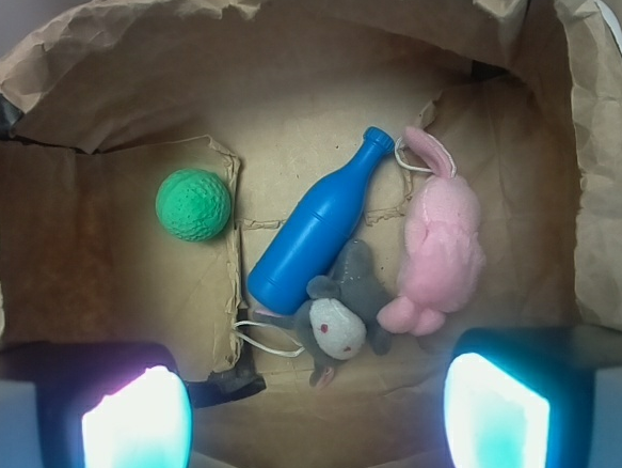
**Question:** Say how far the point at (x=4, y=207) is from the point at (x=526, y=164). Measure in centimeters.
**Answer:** roughly 26.8 cm

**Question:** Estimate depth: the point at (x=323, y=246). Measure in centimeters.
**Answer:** Around 19.1 cm.

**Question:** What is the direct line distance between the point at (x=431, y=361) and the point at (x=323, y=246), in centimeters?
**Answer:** approx 9.6 cm

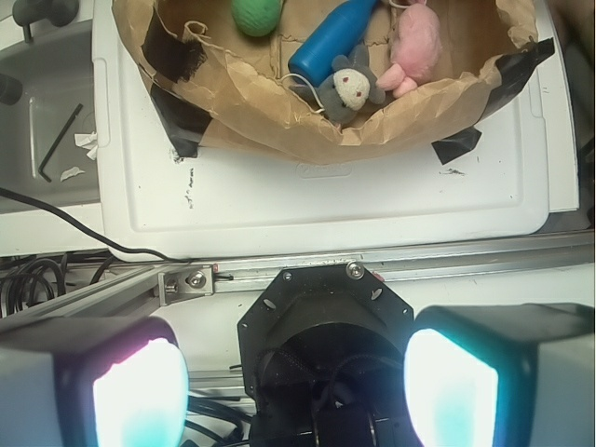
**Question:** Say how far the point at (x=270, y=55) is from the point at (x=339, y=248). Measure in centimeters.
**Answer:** roughly 19.5 cm

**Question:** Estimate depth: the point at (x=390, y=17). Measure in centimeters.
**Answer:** Around 27.4 cm.

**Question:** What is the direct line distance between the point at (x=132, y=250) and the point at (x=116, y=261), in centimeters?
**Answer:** approx 3.0 cm

